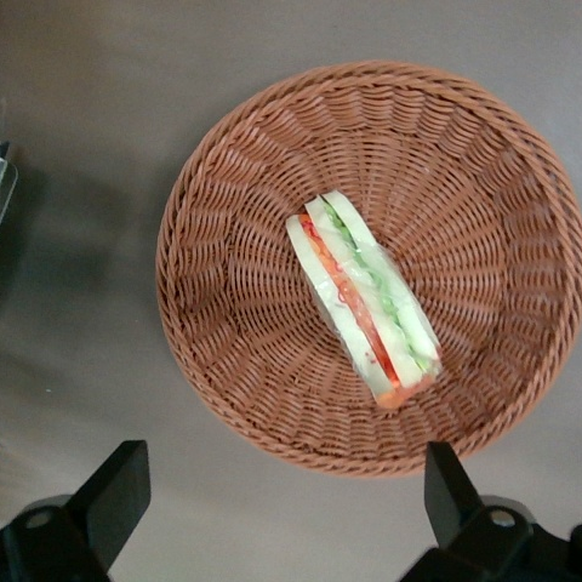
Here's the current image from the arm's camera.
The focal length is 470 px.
If the basket at (505, 181) were pushed to the left in the image, would it end up nearer the photo's centre?
1: no 2: yes
Answer:
2: yes
Which half of the picture would contain the part of the basket at (505, 181), left or right, after a flip that keeps the top and bottom edges where they are?
1: left 2: right
Answer:
1: left
